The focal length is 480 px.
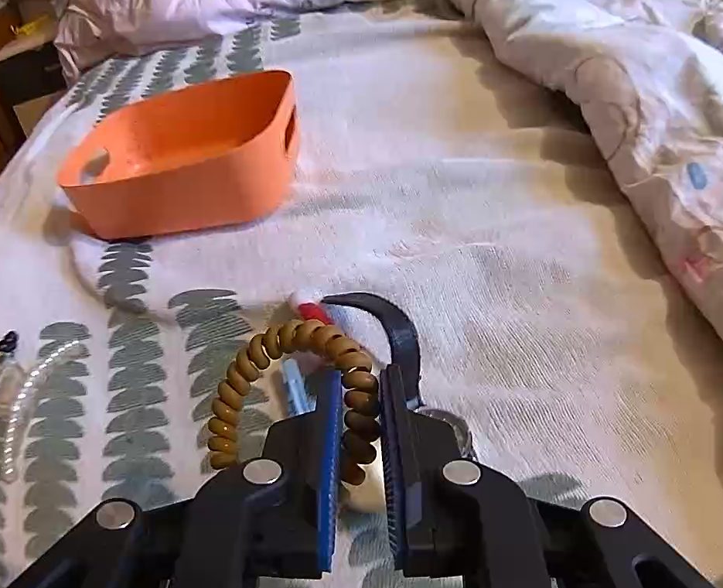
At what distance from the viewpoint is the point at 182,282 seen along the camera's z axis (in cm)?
30.9

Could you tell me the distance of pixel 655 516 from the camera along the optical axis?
7.13 inches

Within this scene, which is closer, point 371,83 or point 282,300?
point 282,300

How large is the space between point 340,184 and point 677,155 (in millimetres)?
258

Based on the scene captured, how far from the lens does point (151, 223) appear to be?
13.51 inches

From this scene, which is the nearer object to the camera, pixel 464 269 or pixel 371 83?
pixel 464 269

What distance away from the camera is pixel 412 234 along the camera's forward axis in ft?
1.085

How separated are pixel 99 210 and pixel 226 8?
1.596ft

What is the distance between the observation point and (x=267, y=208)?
0.343 metres

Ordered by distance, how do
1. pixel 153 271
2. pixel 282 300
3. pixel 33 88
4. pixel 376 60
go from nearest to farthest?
1. pixel 282 300
2. pixel 153 271
3. pixel 376 60
4. pixel 33 88

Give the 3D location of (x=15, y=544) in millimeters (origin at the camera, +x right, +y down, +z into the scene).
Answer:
(-200, 151, 198)

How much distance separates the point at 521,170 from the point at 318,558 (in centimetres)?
34.6

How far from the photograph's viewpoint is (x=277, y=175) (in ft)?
1.098

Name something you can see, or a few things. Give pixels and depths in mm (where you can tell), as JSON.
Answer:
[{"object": "watch strap", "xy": [397, 328], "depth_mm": 233}, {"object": "clear bead strand", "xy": [32, 391]}, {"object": "brown spiral hair tie", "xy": [242, 383]}, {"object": "crumpled duvet", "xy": [713, 73], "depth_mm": 292}, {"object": "basket", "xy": [187, 167], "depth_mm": 296}]

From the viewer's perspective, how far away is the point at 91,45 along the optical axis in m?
0.709

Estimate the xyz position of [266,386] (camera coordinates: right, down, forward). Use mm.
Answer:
(-52, 51, 258)

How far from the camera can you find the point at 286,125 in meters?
0.334

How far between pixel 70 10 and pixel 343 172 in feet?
2.524
